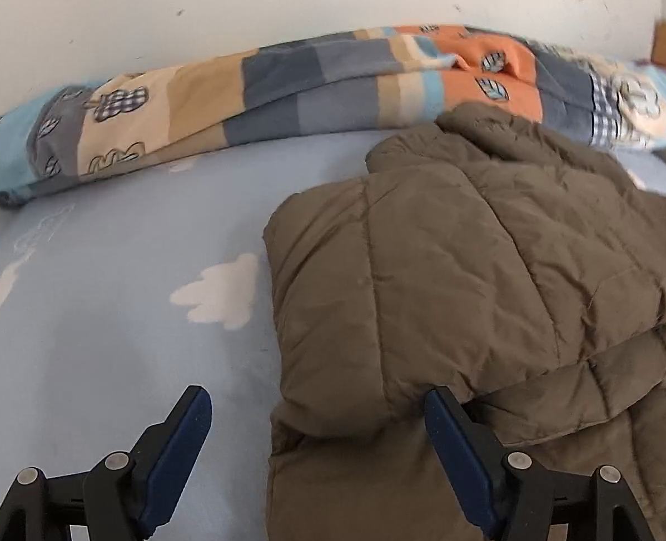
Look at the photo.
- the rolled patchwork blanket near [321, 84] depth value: 421 millimetres
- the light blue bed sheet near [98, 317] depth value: 253 millimetres
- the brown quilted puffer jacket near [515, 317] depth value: 126 millimetres
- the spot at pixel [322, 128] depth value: 460 millimetres
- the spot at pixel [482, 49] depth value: 418 millimetres
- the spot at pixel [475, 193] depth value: 179 millimetres
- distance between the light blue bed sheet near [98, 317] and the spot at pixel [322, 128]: 374 millimetres
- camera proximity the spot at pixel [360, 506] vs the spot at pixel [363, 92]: the spot at pixel [360, 506]
